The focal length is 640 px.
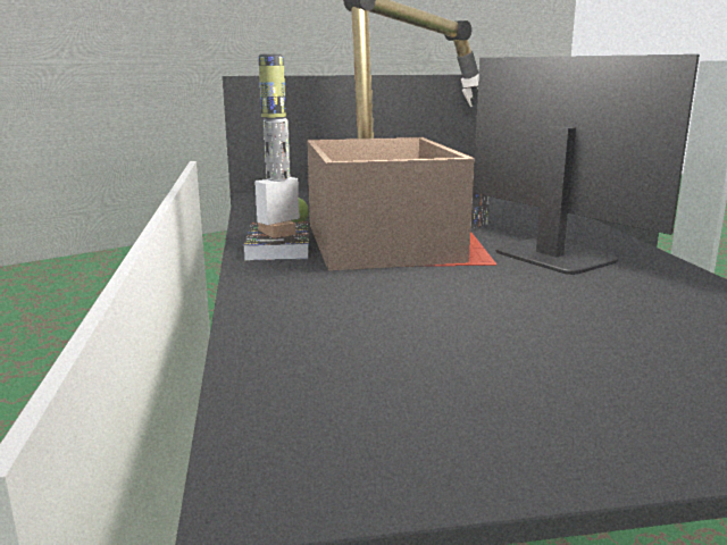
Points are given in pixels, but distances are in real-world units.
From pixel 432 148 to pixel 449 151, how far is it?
0.137 meters

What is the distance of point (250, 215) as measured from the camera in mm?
1816

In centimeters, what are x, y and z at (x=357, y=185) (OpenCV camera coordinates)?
(-1.2, -17.2, 127.0)

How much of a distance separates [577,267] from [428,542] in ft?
2.788

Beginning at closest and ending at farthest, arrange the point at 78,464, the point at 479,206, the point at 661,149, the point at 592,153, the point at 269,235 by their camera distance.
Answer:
the point at 78,464, the point at 661,149, the point at 592,153, the point at 269,235, the point at 479,206

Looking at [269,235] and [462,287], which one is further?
[269,235]

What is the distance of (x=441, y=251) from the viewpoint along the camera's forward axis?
134.3cm

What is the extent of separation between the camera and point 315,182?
1481 millimetres

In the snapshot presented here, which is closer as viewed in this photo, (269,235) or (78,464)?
(78,464)

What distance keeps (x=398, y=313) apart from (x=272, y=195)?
48.6 cm

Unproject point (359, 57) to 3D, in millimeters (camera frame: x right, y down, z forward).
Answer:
(-10, -545, 1627)

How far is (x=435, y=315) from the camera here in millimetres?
1086

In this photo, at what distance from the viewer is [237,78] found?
2030mm

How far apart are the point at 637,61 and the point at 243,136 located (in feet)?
4.185

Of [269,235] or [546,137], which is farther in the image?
[269,235]

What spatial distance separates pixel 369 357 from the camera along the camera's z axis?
930mm

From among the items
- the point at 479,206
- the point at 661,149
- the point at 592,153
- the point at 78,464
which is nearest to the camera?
the point at 78,464

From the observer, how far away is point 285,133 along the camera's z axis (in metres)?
1.406

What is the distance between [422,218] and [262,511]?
2.659 feet

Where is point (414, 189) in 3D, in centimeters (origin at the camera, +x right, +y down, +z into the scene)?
(10.2, -16.8, 129.2)

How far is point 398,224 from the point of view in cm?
130.9

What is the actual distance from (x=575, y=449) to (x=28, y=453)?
541 mm

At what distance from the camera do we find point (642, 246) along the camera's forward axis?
148.6 cm
